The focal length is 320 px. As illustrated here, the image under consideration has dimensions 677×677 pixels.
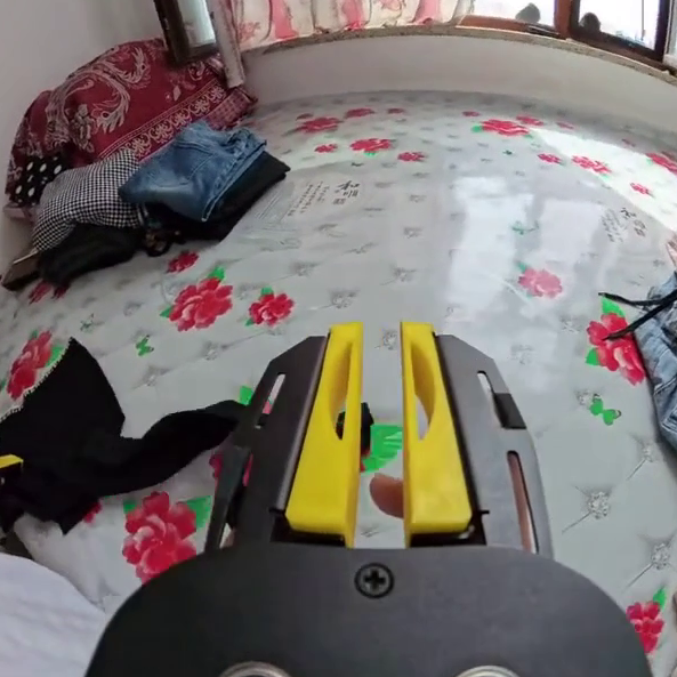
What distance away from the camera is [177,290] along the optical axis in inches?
37.30

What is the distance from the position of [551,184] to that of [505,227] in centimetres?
45.6

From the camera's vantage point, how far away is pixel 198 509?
534mm

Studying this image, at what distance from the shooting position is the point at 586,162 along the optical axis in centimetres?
114.9

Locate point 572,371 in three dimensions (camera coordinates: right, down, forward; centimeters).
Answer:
(49.6, 7.2, 56.9)

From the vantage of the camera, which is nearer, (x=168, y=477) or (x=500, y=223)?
(x=168, y=477)

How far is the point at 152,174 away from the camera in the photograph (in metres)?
0.97

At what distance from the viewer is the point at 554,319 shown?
25.86 inches

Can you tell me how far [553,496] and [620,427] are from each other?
218 millimetres

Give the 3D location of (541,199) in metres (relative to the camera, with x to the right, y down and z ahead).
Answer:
(0.740, -0.513, 0.965)

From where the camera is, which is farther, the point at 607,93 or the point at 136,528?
the point at 607,93

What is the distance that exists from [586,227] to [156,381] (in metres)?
1.38

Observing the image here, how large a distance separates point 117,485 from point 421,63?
8.985 feet

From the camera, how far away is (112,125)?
4.307 ft

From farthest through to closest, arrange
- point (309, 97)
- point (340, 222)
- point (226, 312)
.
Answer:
1. point (309, 97)
2. point (340, 222)
3. point (226, 312)

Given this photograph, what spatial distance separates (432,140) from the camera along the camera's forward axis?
136.7 cm

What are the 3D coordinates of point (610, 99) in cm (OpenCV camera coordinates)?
(202.9, -182.7, 145.3)

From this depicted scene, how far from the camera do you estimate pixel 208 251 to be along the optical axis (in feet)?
3.43

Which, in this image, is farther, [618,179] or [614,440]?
[618,179]

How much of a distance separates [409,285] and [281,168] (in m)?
0.85

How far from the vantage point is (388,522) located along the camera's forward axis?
1.561 ft

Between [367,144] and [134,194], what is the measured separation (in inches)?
42.66

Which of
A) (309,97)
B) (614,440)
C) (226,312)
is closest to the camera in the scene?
(614,440)
